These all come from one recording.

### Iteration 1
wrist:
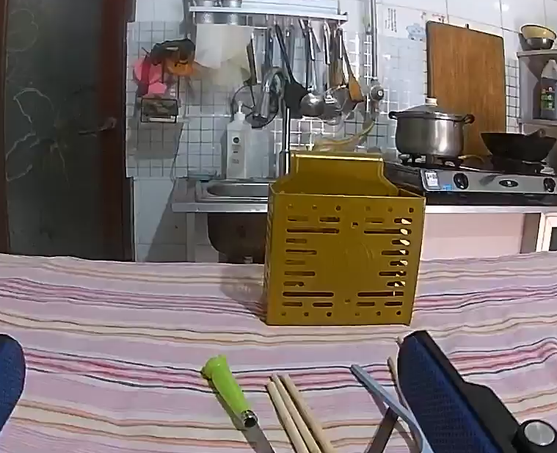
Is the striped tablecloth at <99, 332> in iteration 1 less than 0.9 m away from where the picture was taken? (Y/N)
Y
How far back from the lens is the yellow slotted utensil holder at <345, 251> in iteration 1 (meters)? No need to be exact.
0.43 m

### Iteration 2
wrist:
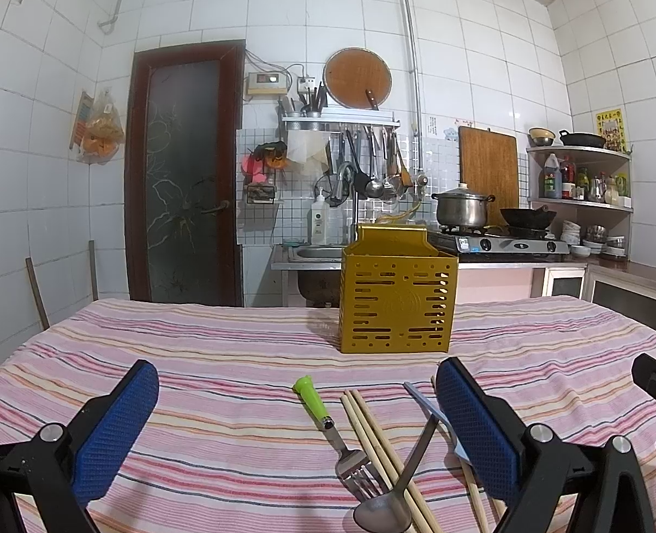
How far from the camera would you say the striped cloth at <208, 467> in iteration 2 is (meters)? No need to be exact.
0.20 m
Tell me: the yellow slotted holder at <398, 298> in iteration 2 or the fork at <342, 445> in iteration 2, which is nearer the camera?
The fork

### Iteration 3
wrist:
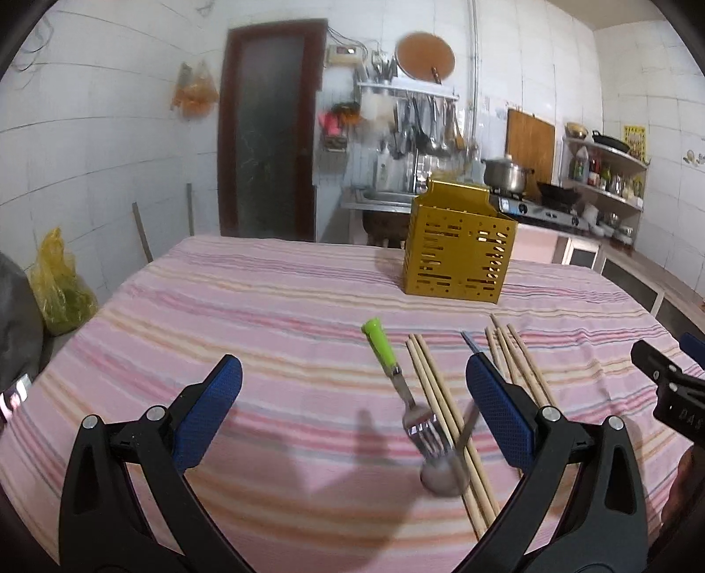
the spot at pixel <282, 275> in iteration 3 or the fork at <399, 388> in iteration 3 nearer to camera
The fork at <399, 388> in iteration 3
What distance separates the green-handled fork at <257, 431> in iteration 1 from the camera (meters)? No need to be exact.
0.27 m
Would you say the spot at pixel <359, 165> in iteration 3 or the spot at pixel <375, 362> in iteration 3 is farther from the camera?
The spot at pixel <359, 165> in iteration 3
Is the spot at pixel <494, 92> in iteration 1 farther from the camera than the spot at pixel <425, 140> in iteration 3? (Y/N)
Y
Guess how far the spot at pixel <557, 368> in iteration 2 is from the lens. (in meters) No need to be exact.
0.34 m
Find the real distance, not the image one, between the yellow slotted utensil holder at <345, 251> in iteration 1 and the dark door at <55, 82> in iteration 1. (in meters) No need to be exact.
1.53 m
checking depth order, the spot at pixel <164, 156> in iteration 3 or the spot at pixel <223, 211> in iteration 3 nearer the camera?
The spot at pixel <164, 156> in iteration 3
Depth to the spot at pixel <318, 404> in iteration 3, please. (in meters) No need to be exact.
0.20 m
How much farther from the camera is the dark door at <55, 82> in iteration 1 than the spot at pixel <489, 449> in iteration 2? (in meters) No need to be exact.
1.46 m
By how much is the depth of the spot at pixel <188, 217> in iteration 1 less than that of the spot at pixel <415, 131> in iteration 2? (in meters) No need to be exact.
0.48 m
